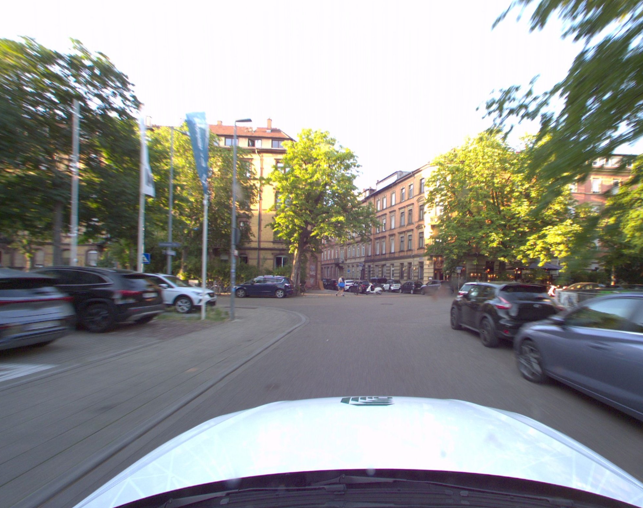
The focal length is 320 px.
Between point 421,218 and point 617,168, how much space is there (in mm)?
37388

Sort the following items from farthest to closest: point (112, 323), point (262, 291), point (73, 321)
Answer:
point (262, 291) → point (112, 323) → point (73, 321)

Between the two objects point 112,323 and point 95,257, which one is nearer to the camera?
point 112,323

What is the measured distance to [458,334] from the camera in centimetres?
830

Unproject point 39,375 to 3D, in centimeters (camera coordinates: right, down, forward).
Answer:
(-417, 182, 524)

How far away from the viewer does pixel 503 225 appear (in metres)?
29.9

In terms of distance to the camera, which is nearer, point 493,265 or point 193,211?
point 193,211

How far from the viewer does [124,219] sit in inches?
555

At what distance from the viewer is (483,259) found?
114 ft

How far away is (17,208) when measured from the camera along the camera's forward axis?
1207 centimetres

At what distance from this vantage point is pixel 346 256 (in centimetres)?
6326

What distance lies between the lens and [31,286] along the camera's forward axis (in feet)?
20.8

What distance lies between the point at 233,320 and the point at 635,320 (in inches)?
409

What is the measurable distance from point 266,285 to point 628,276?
116ft

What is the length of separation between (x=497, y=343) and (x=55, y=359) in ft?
27.9

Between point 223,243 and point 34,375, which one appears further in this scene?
point 223,243

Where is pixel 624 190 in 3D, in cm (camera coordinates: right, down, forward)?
(440, -92, 412)

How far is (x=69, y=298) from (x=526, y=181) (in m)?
8.38

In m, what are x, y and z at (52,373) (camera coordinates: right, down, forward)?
(-4.04, 1.82, 5.30)

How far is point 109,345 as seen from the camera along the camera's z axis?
710 centimetres

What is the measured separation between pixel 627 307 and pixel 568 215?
3085 centimetres

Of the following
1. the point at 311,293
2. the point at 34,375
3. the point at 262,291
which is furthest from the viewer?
the point at 311,293

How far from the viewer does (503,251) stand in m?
24.7
